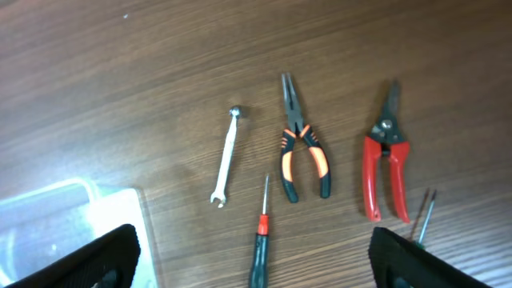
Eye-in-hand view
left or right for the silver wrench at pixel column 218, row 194 Should be left.
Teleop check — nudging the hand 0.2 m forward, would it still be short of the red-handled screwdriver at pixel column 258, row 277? no
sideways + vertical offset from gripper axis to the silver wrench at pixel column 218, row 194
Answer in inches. Move 1.8 in to the left and 4.9 in down.
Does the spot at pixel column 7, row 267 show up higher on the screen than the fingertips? No.
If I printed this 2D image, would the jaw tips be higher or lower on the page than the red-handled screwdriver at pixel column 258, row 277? In the 2D image, the jaw tips appear higher than the red-handled screwdriver at pixel column 258, row 277.
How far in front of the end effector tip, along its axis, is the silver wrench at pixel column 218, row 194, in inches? Approx. 7.9 in.
